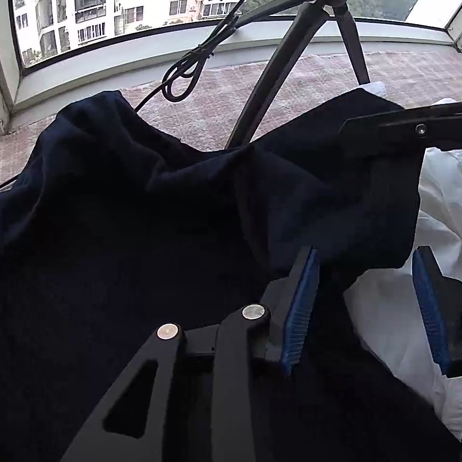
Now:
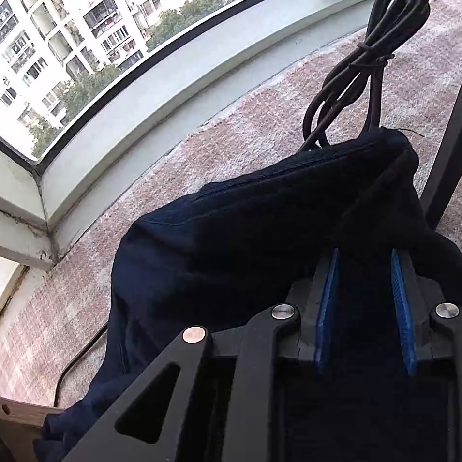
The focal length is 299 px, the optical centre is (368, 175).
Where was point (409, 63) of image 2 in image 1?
hidden
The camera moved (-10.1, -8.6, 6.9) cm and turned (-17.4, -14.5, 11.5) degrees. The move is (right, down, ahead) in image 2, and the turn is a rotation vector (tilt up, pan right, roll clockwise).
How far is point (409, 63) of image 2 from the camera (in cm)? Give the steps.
Match in image 1: hidden, so can't triangulate
Estimated depth: about 23.9 cm
